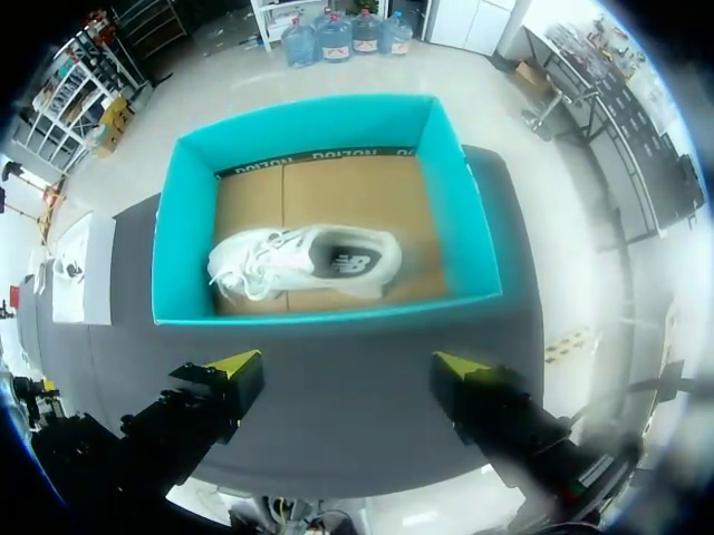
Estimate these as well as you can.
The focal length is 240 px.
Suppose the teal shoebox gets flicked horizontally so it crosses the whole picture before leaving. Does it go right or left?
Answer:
Right.
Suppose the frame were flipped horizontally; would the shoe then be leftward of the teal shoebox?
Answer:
Yes.
